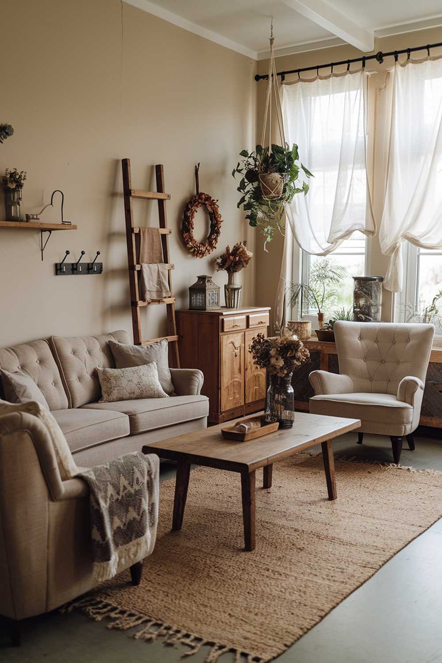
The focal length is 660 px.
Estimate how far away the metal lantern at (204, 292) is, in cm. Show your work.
Opposite edges: (204, 275), (204, 310)
Real size ≈ 28.9 cm
Apparent size = 310 - 275 = 35 px
Distance = focal length · real size / apparent size = 660 · 28.9 / 35 = 545.0 cm
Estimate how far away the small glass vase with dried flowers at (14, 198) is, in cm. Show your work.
Opposite edges: (15, 168), (10, 221)
Real size ≈ 32.3 cm
Apparent size = √((15 - 10)² + (221 - 168)²) = 53 px
Distance = focal length · real size / apparent size = 660 · 32.3 / 53 = 402.2 cm
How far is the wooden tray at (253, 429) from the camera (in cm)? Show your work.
Opposite edges: (223, 438), (275, 421)
Real size ≈ 28.4 cm
Apparent size = √((275 - 223)² + (438 - 421)²) = 55 px
Distance = focal length · real size / apparent size = 660 · 28.4 / 55 = 340.8 cm
